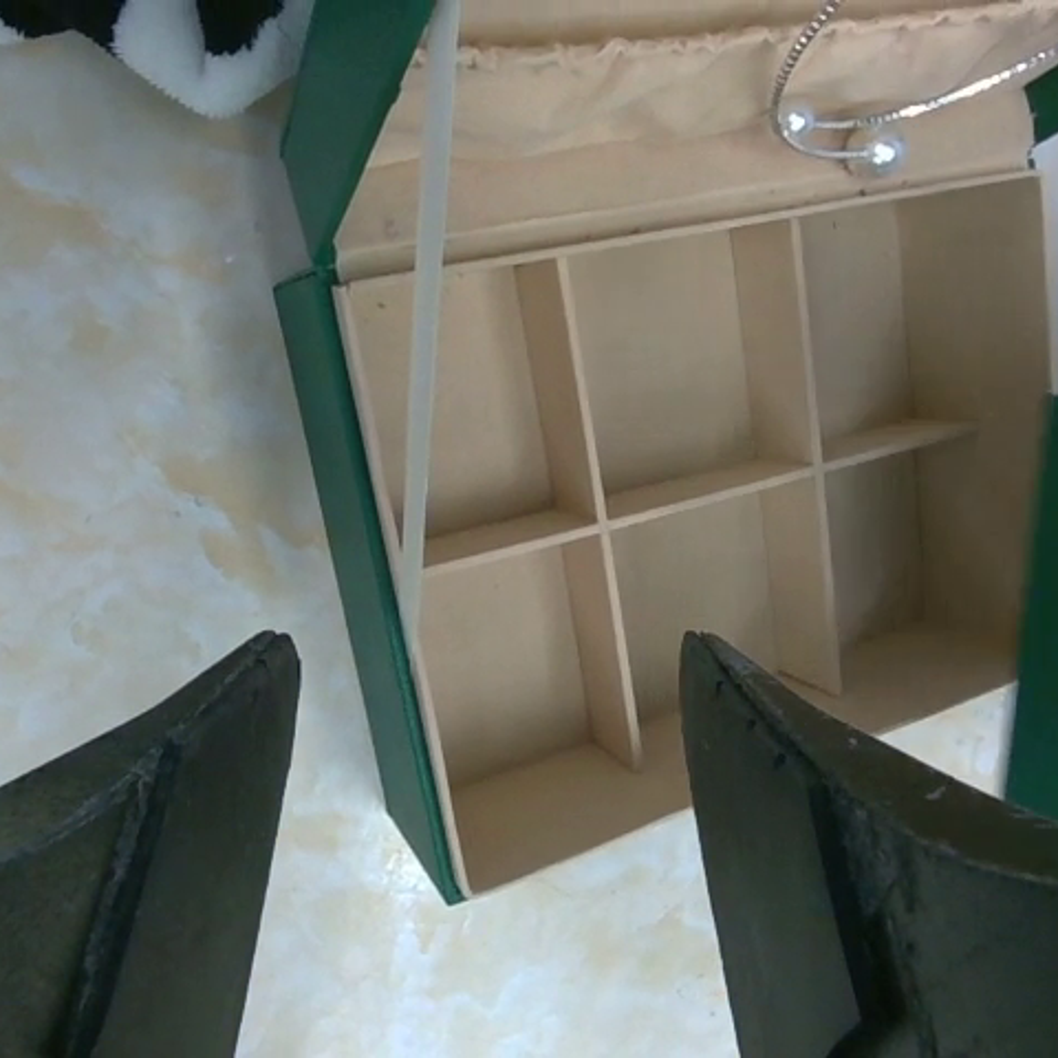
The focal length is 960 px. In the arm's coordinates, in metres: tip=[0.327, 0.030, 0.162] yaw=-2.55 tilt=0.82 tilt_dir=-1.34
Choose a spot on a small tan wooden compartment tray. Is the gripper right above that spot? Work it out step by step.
Small tan wooden compartment tray: at (746, 386)
Spot straight below the gripper: (321, 543)
Gap right in the image ≈ 0.147 m
Gap up in the image ≈ 0.047 m
Image right, in the arm's axes = (cos(yaw), sin(yaw)) = (cos(-2.55), sin(-2.55)) = (-0.830, -0.558)
Image up, in the arm's axes = (-sin(yaw), cos(yaw)) = (0.558, -0.830)
Move = gap right × image right + gap up × image up = 0.147 × (-0.830, -0.558) + 0.047 × (0.558, -0.830) = (-0.096, -0.121) m
Goal = tip + move = (0.327, 0.030) + (-0.096, -0.121) = (0.231, -0.091) m
Distance to move = √((-0.096)² + (-0.121)²) = 0.154 m
Lined up (within 0.02 m)? 0.154 ≥ 0.02, so no
